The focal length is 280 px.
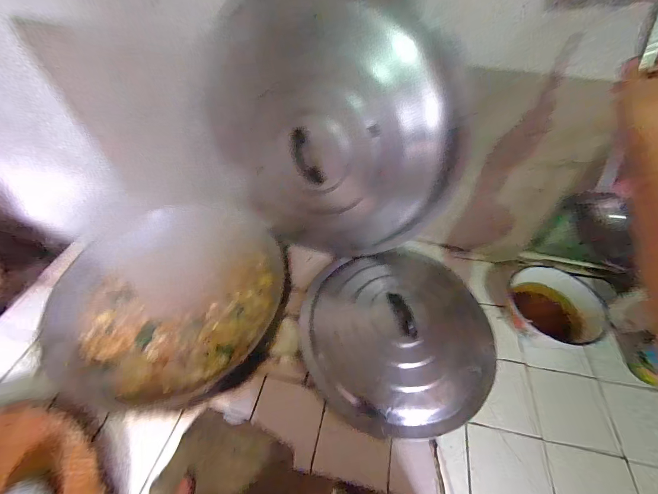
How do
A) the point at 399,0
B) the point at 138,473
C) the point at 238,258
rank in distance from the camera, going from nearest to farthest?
1. the point at 399,0
2. the point at 138,473
3. the point at 238,258

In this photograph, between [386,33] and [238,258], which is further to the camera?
[238,258]

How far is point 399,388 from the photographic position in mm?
628

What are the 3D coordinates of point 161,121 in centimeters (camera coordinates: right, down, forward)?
(-60.4, -45.2, 102.2)

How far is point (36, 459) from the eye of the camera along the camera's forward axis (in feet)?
1.689

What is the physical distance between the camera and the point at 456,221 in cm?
80.4

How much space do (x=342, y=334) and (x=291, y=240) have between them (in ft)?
0.970

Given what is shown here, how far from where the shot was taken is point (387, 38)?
1.680 feet

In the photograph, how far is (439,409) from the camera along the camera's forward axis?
1.991 feet

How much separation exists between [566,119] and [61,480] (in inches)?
46.13

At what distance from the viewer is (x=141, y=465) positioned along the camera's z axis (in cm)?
56.3

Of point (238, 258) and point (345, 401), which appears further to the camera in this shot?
point (238, 258)

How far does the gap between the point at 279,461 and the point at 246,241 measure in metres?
0.610

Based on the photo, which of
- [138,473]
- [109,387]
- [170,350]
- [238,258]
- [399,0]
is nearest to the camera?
[399,0]

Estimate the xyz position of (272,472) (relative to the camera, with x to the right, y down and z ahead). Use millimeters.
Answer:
(-75, 299, 375)

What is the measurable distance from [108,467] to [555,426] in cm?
90.3

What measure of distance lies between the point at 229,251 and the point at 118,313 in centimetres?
34.5

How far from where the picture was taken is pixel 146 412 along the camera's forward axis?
24.37 inches

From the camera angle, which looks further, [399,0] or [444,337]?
[444,337]

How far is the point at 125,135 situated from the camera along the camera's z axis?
974 millimetres

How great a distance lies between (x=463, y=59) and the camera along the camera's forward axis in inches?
20.67

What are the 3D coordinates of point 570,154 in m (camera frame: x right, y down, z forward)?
(0.507, -0.194, 0.593)

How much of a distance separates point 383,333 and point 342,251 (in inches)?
10.29
